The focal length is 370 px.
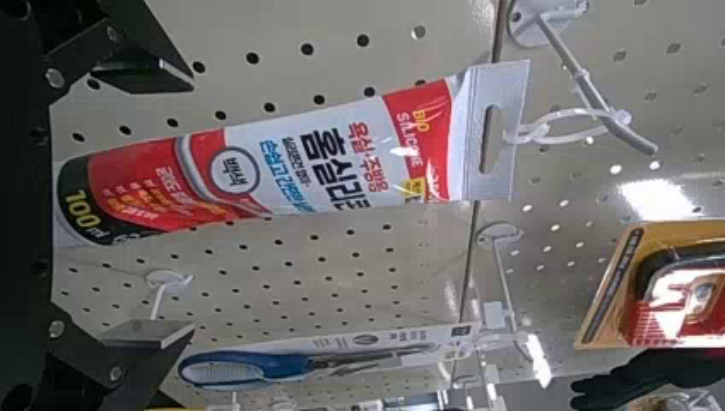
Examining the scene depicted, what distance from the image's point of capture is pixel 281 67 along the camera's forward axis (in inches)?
7.73

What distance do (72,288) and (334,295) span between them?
22.8 centimetres

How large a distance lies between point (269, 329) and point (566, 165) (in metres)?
0.321

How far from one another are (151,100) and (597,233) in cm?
34.8

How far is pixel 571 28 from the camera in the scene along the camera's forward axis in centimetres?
19.1

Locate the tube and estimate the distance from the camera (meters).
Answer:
[257, 163], 0.116 meters

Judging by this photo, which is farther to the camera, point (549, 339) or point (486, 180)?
point (549, 339)

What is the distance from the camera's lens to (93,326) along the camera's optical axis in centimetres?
36.5

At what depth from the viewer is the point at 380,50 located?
0.193 m

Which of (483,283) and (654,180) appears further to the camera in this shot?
(483,283)

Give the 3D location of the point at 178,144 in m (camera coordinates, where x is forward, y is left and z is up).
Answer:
(0.117, 0.059, 0.021)

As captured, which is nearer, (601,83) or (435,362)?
(601,83)

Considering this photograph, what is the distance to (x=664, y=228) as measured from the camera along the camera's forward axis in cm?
21.7

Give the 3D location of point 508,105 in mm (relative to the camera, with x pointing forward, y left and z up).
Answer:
(120, -47, 34)

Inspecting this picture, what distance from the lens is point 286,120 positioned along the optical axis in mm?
116

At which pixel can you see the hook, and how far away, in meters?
[592,91], 0.141 meters

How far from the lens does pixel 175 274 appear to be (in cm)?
31.3

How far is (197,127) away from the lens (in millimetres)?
218

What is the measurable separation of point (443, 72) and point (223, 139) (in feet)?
0.446
